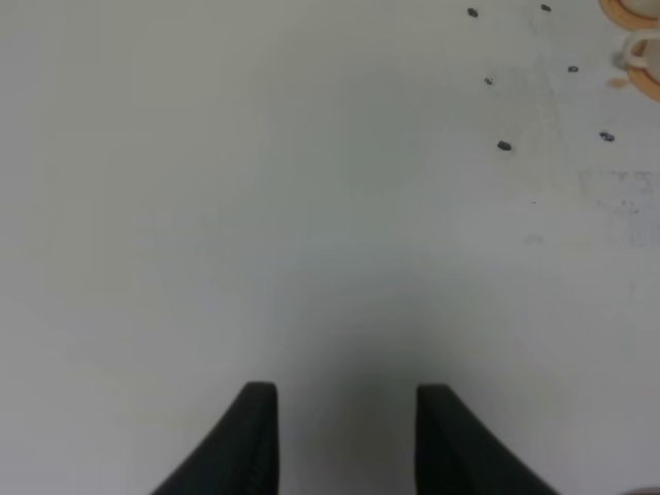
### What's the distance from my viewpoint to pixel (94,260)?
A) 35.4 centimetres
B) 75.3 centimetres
A

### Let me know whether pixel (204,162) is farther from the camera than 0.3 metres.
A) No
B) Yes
B

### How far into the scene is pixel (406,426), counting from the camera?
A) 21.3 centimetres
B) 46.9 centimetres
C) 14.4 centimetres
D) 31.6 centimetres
D

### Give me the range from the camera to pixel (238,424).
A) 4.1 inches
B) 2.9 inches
A

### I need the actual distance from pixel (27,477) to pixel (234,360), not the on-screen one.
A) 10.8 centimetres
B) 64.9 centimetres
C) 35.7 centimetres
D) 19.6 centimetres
A

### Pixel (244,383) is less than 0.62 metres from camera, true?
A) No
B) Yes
B

